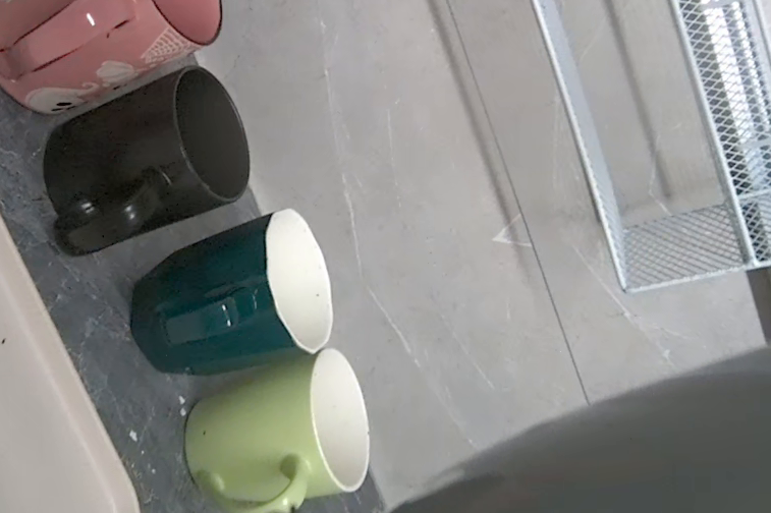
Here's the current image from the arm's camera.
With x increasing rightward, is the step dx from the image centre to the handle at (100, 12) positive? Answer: No
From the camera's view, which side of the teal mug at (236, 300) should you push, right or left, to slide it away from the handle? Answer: Left
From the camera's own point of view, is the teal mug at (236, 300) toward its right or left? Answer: Left
